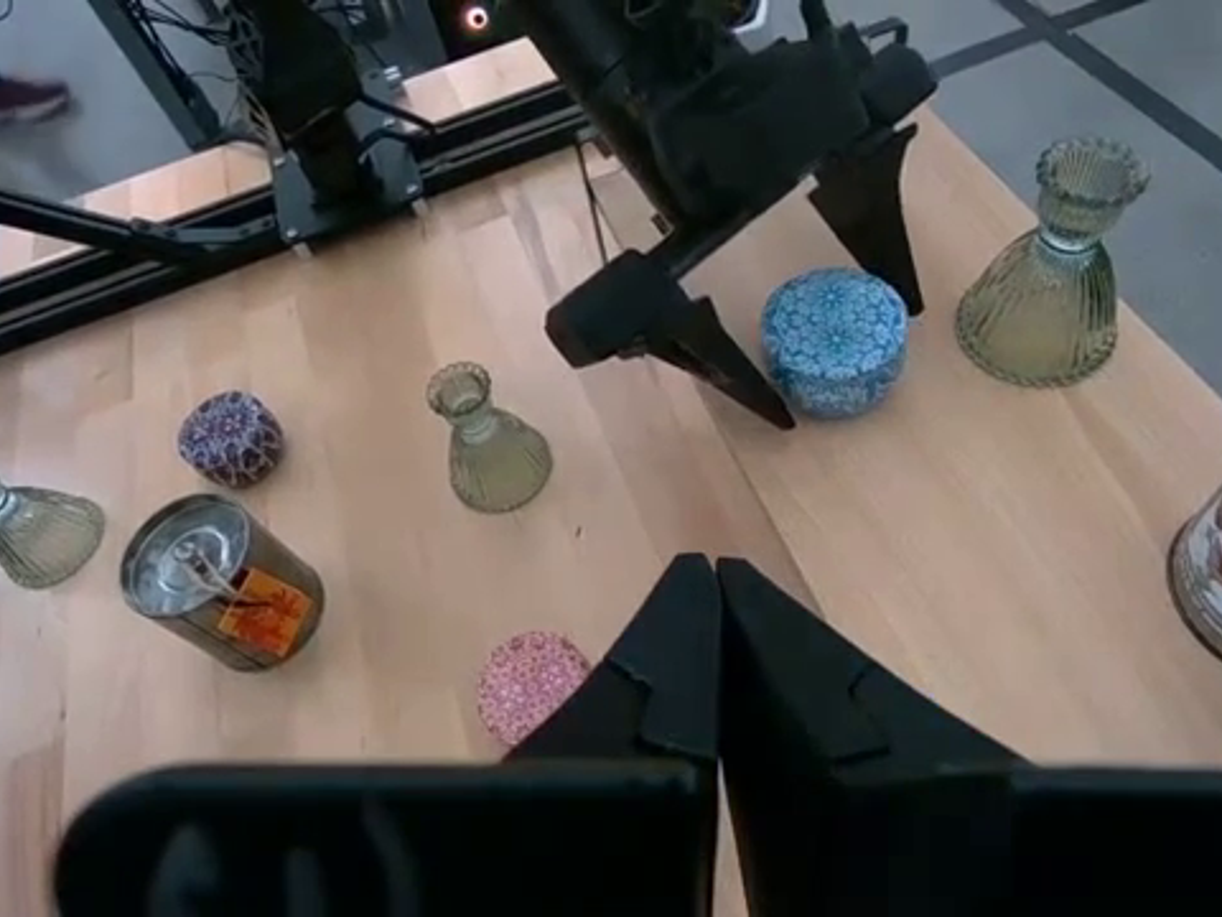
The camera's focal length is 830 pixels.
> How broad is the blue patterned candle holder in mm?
57
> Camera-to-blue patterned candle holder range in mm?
350
